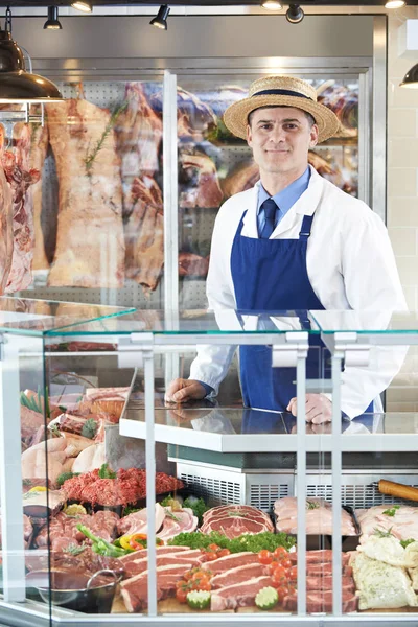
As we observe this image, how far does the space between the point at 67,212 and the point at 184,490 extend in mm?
3386

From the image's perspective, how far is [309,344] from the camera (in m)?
1.91

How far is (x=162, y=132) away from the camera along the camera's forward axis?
5.30 m

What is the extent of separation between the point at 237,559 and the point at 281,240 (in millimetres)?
1811

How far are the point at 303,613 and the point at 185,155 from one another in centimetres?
381

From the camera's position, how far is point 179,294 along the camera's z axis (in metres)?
5.40

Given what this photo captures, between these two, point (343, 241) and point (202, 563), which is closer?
point (202, 563)

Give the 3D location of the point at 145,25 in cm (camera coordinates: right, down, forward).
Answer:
(-38, -175, 520)

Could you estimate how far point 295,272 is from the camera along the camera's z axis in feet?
11.6

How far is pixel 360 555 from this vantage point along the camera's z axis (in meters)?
2.08

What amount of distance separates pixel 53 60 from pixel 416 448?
12.6 feet

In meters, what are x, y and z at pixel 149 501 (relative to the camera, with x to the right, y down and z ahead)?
(-0.14, 0.44, 1.99)

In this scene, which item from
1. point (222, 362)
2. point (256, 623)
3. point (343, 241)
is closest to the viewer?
point (256, 623)

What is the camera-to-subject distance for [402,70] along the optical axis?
5.27 m

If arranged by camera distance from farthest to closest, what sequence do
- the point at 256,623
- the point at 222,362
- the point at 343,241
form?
the point at 343,241, the point at 222,362, the point at 256,623

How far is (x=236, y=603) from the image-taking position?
6.31 ft

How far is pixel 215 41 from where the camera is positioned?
5180 millimetres

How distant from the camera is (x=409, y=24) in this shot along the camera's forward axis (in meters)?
5.04

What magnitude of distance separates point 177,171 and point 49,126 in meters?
0.83

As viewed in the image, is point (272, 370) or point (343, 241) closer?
point (272, 370)

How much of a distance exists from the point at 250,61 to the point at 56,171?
1.36 metres

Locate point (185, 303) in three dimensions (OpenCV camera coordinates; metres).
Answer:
(-0.15, -0.06, 5.42)

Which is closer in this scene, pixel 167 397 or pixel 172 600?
pixel 172 600
